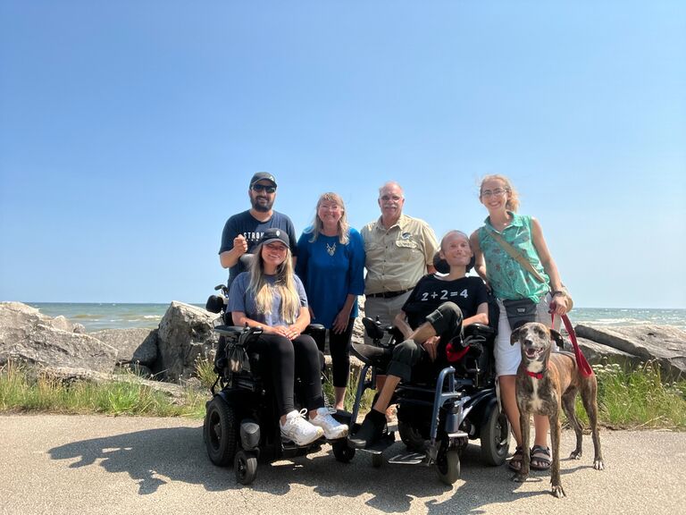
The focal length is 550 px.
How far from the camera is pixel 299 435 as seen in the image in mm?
3457

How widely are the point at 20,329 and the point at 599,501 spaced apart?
735cm

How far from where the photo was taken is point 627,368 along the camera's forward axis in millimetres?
6500

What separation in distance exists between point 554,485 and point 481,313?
4.01 ft

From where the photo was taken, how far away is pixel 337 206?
490 centimetres

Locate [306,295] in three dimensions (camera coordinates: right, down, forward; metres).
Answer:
(-0.33, 0.34, 4.96)

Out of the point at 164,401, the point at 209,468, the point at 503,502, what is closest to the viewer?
the point at 503,502

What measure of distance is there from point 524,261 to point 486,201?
545 mm

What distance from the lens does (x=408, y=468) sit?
153 inches

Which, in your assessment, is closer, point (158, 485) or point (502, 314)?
point (158, 485)

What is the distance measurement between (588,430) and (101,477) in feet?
13.3

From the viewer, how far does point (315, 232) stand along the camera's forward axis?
496 centimetres

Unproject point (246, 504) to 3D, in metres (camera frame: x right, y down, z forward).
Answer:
(-0.55, 1.41, 3.13)

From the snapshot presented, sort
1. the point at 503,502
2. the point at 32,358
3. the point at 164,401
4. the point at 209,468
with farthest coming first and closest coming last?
1. the point at 32,358
2. the point at 164,401
3. the point at 209,468
4. the point at 503,502

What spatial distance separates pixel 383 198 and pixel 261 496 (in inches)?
111

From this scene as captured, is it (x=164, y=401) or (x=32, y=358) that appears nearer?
(x=164, y=401)

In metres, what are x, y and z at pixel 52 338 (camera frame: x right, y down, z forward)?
(-3.80, 1.06, 7.14)

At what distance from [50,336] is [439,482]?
5742 millimetres

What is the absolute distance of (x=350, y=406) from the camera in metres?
5.68

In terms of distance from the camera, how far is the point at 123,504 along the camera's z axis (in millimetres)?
3115

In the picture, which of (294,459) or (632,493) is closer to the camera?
(632,493)

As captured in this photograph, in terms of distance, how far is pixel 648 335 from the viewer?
728 cm

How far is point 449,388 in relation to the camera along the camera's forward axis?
3.61m
